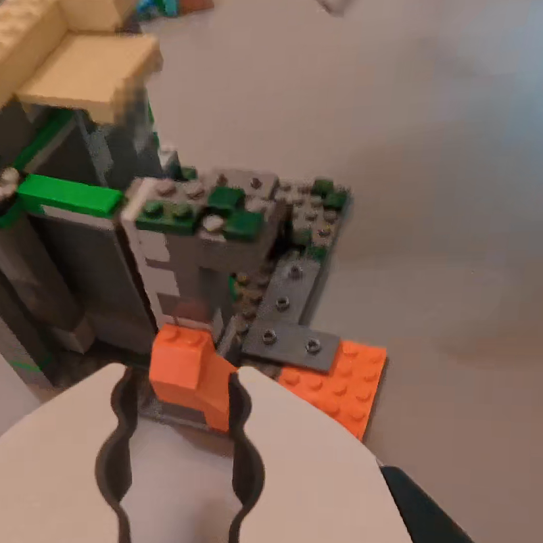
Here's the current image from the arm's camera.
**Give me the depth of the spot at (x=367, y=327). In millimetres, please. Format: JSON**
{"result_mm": 204}

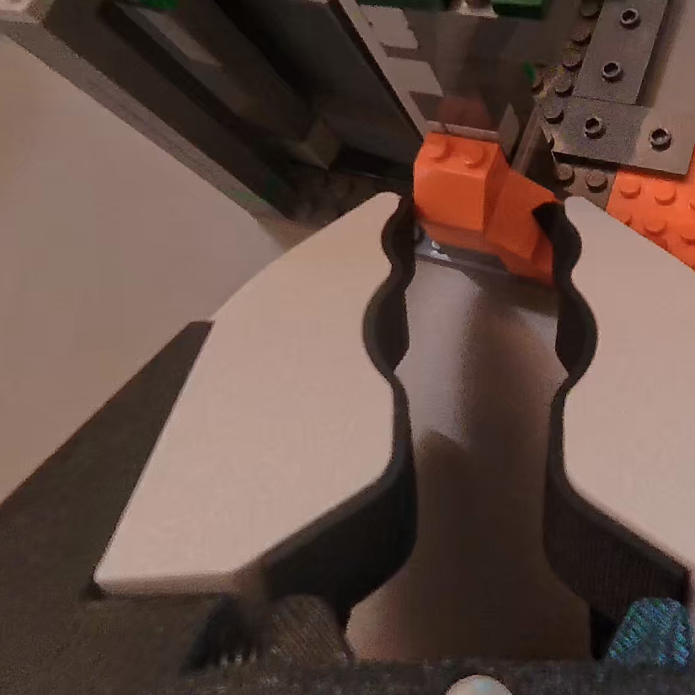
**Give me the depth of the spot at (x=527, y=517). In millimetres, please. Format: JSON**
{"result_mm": 142}

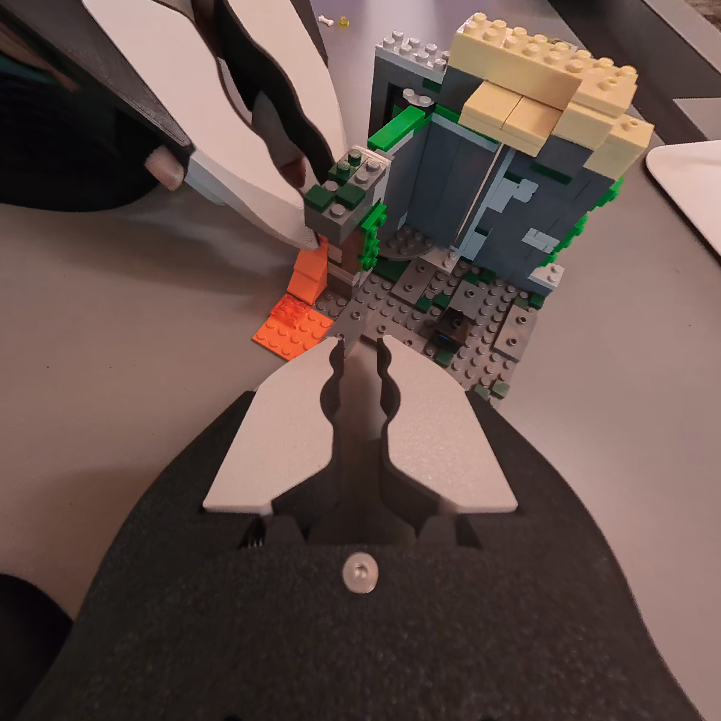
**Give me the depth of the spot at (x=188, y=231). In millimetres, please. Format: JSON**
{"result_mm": 187}

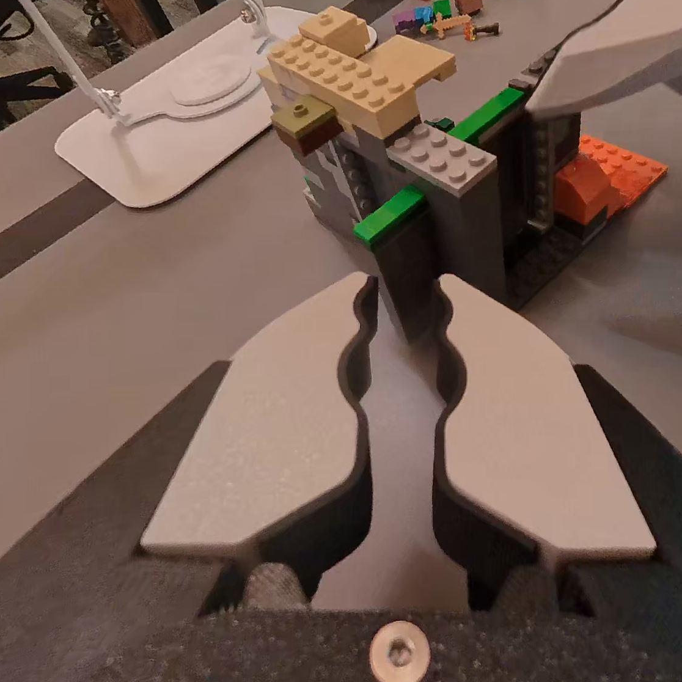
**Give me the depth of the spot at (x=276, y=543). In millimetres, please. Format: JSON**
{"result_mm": 67}

